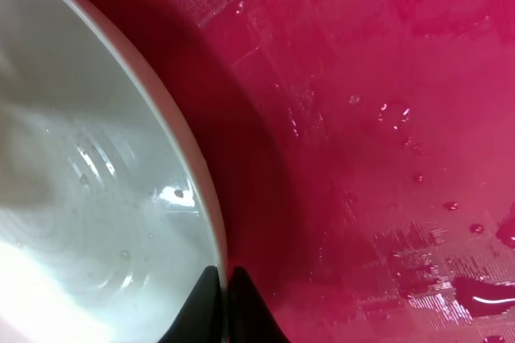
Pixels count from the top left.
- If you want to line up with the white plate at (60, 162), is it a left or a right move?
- Left
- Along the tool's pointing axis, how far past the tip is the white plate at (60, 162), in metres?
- 0.031 metres
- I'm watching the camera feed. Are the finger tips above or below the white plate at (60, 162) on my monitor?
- Below
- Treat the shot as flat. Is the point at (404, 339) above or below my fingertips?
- Below
